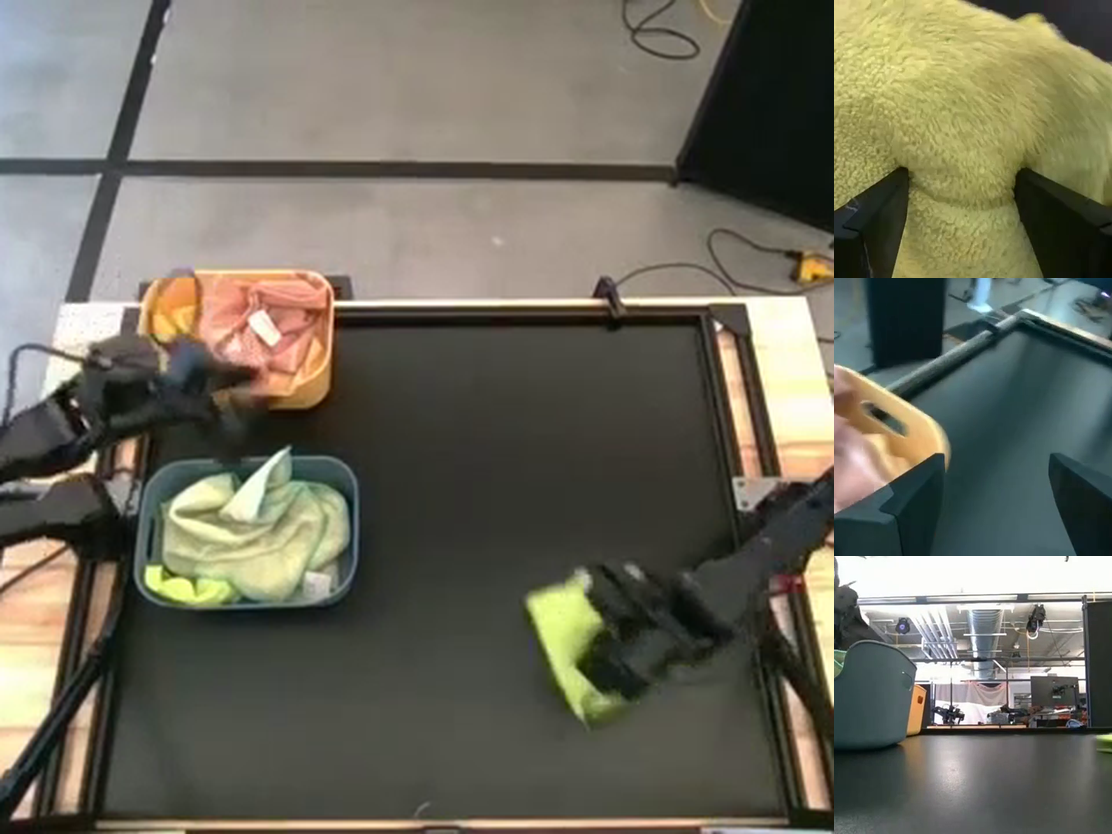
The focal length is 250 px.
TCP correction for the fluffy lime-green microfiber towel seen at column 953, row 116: 0.3 in left; 1.1 in up.
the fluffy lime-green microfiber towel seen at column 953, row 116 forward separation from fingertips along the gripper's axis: 0.2 in.
